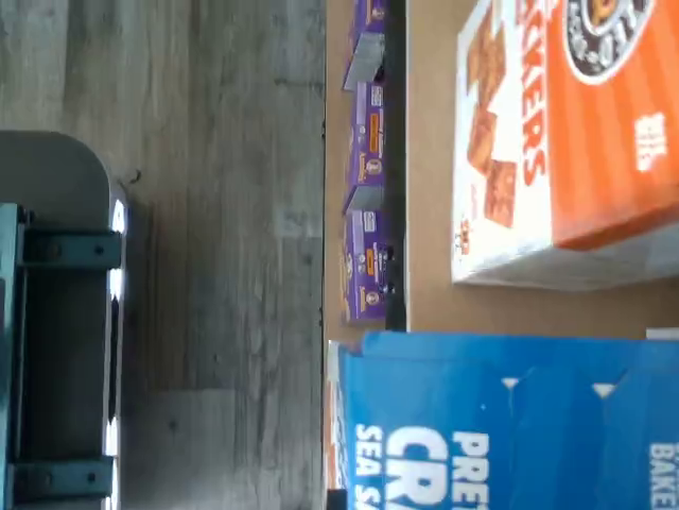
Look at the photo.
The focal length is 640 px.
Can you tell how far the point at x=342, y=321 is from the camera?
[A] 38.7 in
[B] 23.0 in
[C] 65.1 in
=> A
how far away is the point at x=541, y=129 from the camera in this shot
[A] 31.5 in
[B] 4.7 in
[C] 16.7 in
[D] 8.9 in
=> D
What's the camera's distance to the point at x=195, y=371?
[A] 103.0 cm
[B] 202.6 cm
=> A
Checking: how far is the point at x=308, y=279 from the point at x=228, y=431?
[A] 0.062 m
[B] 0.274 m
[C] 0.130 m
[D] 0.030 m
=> B
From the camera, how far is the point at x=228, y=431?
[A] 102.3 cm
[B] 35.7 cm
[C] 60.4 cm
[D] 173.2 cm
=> A
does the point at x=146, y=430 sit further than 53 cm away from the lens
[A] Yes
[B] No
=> A
